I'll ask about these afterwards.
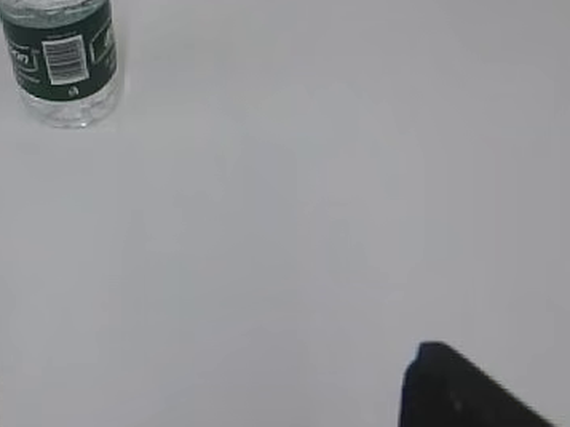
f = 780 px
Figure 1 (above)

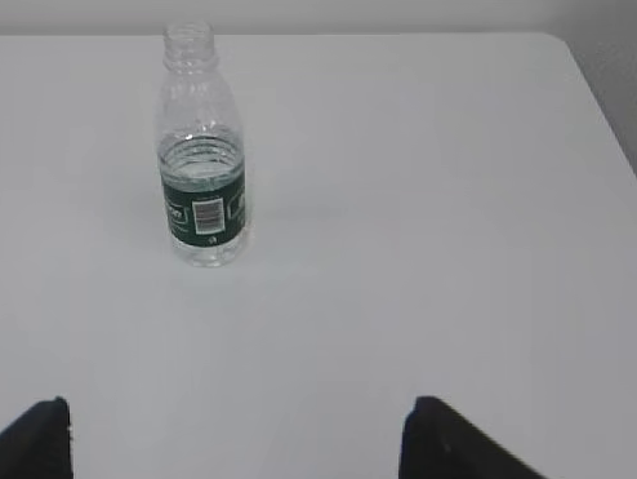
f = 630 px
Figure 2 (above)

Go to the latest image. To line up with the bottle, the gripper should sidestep left.
